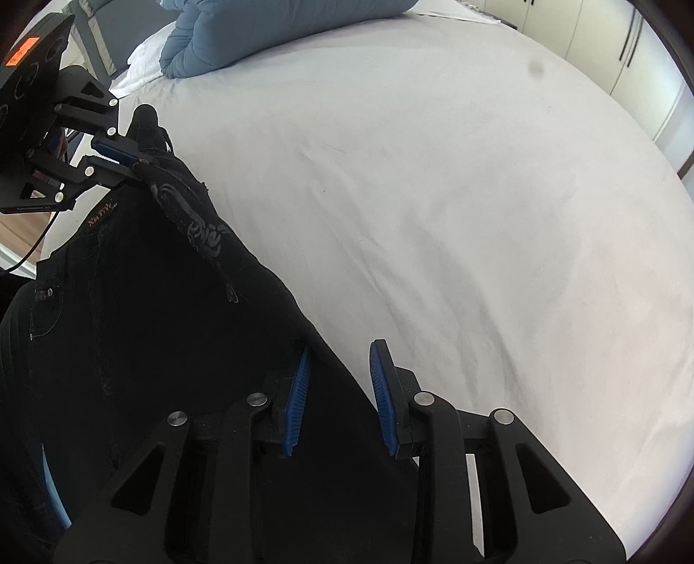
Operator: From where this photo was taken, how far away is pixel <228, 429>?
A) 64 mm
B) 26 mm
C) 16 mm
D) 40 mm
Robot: A
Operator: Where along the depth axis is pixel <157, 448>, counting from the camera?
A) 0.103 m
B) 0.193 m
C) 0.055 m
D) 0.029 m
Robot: C
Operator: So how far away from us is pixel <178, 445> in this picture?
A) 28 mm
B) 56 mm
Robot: B
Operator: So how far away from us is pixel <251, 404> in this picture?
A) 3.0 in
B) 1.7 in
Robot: A
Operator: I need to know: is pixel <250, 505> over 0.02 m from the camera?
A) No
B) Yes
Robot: B
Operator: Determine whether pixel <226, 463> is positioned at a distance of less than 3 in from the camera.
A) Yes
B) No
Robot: A
